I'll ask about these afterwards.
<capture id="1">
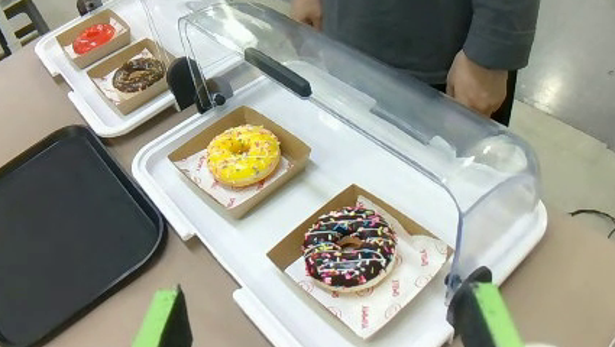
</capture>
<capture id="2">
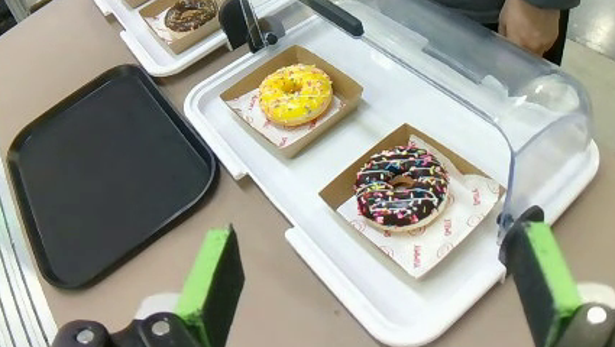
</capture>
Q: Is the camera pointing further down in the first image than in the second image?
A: No.
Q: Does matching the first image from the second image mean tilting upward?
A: Yes.
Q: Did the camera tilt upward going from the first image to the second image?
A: No.
